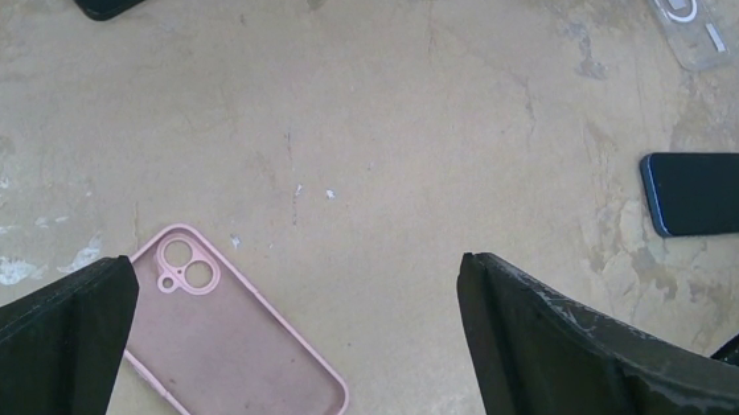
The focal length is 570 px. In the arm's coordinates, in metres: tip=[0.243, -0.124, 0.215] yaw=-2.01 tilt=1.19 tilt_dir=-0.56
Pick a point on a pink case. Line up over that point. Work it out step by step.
Pink case: pixel (235, 377)
Where the gripper would land: (212, 325)
Error right in the picture ≈ 0.015 m
Error up in the picture ≈ -0.029 m
Picture right, in the arm's axes = (cos(yaw), sin(yaw)) = (cos(-2.01), sin(-2.01)) = (-0.425, -0.905)
Picture up, in the arm's axes = (-sin(yaw), cos(yaw)) = (0.905, -0.425)
Move = error right · picture right + error up · picture up = 0.015 · (-0.425, -0.905) + (-0.029) · (0.905, -0.425) = (-0.033, -0.001) m
New position = tip + move = (0.243, -0.124) + (-0.033, -0.001) = (0.210, -0.125) m
Distance to move = √((-0.033)² + (-0.001)²) = 0.033 m
Lined up before moving (within 0.02 m)? 0.033 ≥ 0.02, so no
